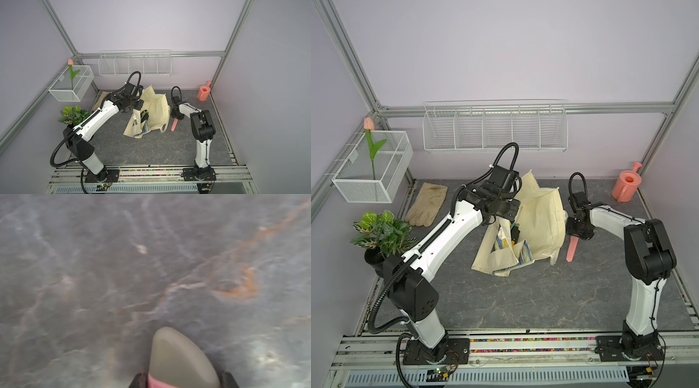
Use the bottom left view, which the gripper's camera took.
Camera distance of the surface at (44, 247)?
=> 3.7 in
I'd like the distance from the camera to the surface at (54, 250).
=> 3.7 in
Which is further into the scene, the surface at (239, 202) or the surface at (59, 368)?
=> The surface at (59, 368)
